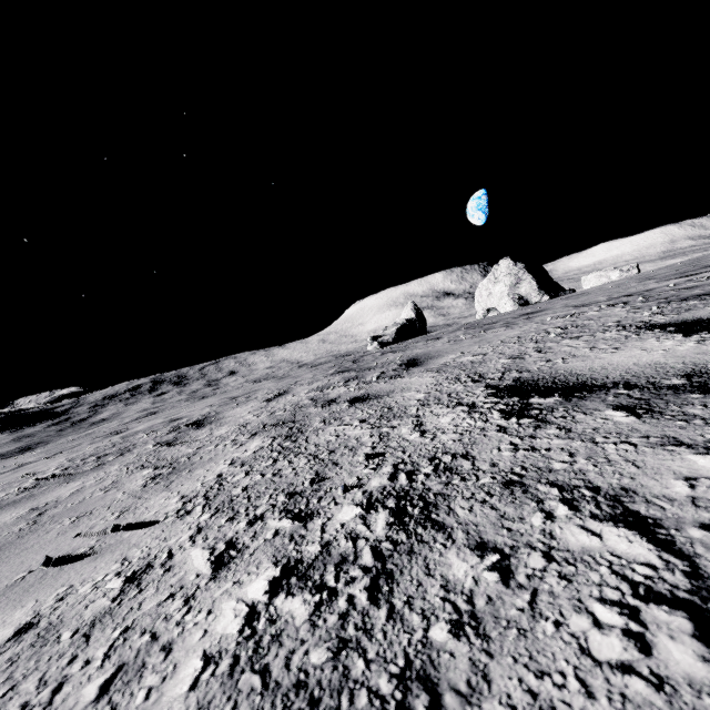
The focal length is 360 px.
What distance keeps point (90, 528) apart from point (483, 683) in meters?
1.82

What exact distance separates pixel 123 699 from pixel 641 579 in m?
0.88

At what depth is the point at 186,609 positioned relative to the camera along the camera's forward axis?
81cm

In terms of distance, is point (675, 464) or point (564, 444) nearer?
point (675, 464)

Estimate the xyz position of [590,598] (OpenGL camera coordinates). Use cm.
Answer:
(36, -37, -54)

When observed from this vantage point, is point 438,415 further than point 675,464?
Yes

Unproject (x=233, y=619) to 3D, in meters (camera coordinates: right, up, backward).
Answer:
(-0.25, -0.55, -0.73)

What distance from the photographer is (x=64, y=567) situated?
127cm

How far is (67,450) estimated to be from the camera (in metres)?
6.41

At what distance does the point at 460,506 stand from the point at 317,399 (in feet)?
8.28

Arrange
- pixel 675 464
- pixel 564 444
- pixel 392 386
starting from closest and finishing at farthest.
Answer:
pixel 675 464 < pixel 564 444 < pixel 392 386

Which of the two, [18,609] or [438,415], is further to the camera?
[438,415]

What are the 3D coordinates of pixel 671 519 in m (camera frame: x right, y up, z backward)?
(0.57, -0.30, -0.64)

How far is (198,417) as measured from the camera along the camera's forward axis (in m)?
5.00

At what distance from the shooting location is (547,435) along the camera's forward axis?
113 cm

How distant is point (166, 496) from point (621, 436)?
6.20 feet

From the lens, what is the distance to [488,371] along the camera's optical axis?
2.31 meters

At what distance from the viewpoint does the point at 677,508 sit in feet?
2.18

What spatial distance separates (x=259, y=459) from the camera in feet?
6.21

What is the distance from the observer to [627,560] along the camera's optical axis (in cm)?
59

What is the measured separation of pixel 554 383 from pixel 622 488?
3.12 ft

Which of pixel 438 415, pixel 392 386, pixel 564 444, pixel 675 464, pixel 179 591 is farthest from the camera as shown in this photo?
pixel 392 386

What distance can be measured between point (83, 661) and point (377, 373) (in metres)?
3.30
